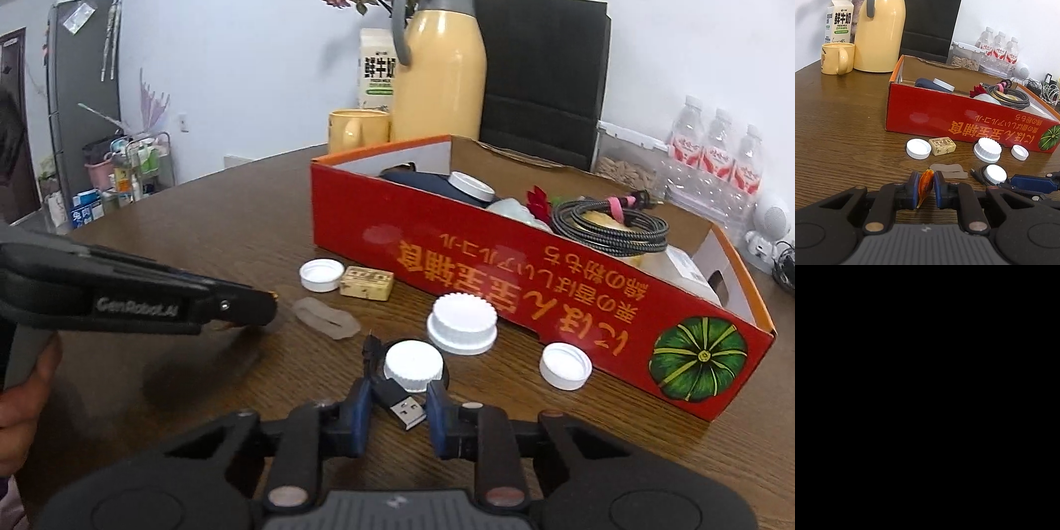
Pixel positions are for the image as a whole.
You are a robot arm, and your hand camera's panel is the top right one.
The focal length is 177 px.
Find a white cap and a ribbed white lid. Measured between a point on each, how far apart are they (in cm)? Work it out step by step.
White cap: pixel (918, 148), depth ≈ 21.3 cm
Ribbed white lid: pixel (987, 150), depth ≈ 22.8 cm
Difference across the image ≈ 9.2 cm
Depth difference = 22.8 - 21.3 = 1.5 cm
Straight-line distance = sqrt(difference across the image^2 + depth difference^2) = sqrt(9.2^2 + 1.5^2) = 9.3 cm
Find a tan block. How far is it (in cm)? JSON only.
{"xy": [942, 147], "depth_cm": 22.1}
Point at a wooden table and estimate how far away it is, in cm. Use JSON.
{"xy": [821, 139], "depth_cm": 19.9}
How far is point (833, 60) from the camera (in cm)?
37.7
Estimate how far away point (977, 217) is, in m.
0.07
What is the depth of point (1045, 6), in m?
0.54
